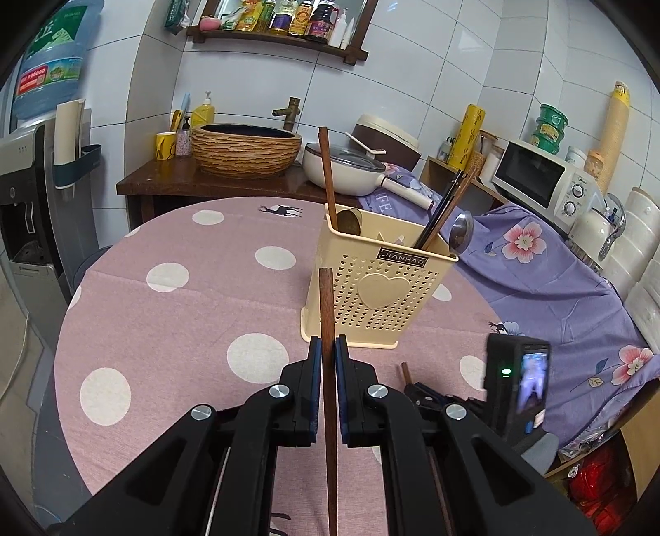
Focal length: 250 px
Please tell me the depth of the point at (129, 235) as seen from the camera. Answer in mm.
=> Its depth is about 363 millimeters.
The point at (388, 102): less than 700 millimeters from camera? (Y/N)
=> N
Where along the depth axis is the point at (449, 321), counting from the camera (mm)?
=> It's roughly 411 millimeters from the lens.
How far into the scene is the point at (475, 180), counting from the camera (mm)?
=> Roughly 881 millimeters from the viewpoint.
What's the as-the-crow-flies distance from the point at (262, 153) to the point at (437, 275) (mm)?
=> Just about 611 millimeters.
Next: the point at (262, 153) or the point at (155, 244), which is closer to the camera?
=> The point at (155, 244) is closer to the camera.
